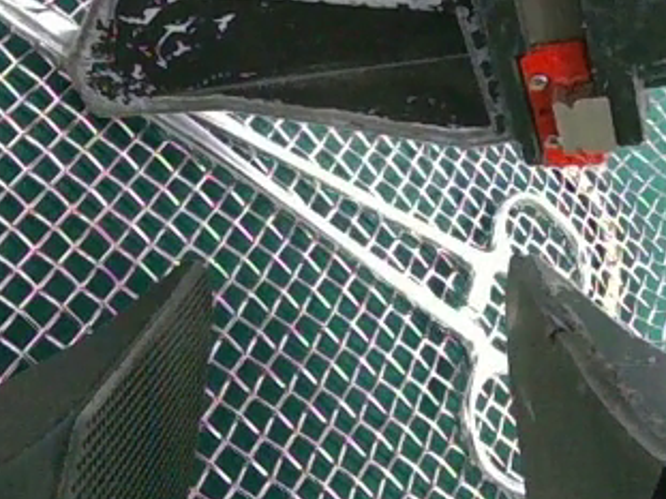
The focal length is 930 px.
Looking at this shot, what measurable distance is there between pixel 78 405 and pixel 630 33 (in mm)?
69

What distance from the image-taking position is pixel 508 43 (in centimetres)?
10.7

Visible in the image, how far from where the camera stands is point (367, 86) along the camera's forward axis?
0.138 meters

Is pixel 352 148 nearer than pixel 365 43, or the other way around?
pixel 365 43

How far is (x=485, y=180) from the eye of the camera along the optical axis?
228 mm

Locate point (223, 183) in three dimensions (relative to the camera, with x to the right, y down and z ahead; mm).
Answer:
(-21, -13, 183)

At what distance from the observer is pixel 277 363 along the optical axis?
0.578ft

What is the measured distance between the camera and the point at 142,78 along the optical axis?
0.156 meters

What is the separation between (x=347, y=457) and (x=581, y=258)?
93 mm

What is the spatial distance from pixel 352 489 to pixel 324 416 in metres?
0.014

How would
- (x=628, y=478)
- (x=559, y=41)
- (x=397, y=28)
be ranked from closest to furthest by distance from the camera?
(x=628, y=478)
(x=559, y=41)
(x=397, y=28)

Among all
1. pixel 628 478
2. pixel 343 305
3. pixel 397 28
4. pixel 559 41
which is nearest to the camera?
pixel 628 478

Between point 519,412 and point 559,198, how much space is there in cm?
11.7

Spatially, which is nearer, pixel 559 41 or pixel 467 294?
pixel 559 41

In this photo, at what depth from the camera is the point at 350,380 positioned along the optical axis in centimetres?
18.3

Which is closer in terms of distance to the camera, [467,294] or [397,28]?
[397,28]

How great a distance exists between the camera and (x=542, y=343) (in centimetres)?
11.9

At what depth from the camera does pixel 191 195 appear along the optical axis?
0.178 meters

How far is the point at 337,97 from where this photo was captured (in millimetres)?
140

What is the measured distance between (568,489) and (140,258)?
8.9cm

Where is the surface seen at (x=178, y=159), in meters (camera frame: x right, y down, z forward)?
(-0.030, -0.018, 0.179)

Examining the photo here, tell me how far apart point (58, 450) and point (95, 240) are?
91mm

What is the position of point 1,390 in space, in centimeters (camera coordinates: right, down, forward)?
(-3.3, 1.4, 9.3)
